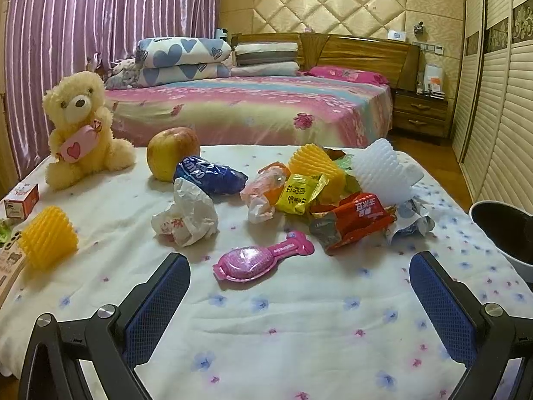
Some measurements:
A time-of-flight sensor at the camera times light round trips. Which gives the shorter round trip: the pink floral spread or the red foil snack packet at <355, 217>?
The red foil snack packet.

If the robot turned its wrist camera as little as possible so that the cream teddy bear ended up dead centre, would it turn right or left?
Left.

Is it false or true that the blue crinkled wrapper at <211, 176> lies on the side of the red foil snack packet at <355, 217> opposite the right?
True.

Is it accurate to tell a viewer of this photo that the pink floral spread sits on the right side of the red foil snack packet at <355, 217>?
No.

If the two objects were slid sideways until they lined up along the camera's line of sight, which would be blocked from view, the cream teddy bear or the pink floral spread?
The pink floral spread.

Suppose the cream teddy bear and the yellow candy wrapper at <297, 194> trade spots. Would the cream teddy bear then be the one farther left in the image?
No.

